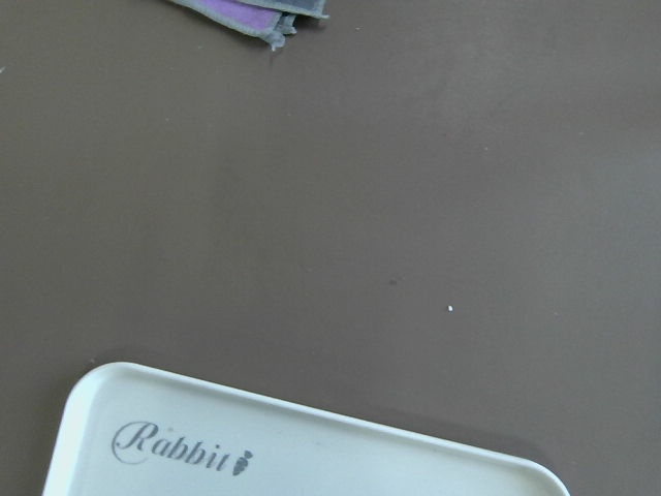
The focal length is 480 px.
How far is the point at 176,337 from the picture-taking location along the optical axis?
302mm

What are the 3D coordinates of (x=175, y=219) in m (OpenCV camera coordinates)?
(-0.101, -0.017, 0.308)

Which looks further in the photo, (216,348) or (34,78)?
(34,78)

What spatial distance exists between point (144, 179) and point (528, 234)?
0.25 metres

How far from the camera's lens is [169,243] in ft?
1.01

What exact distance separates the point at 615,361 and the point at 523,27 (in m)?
0.21

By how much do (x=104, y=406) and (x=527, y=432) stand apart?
0.26 meters

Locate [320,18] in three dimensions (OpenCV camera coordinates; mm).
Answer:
(-7, -147, 307)

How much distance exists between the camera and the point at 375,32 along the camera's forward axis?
30.9 centimetres

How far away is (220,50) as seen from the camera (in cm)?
31.5

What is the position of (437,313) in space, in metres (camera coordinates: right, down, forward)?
(0.065, 0.041, 0.293)

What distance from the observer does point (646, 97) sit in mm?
295

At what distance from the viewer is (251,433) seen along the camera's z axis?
0.957 ft

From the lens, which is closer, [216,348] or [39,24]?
[216,348]

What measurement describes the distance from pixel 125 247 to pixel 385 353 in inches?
7.06

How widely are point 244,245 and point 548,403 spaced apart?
0.21 m

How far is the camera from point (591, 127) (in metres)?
0.30

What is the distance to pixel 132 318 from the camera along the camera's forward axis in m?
0.30

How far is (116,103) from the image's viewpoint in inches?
12.45

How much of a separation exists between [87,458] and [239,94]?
0.816 feet

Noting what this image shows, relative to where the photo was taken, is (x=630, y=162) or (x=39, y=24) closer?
(x=630, y=162)
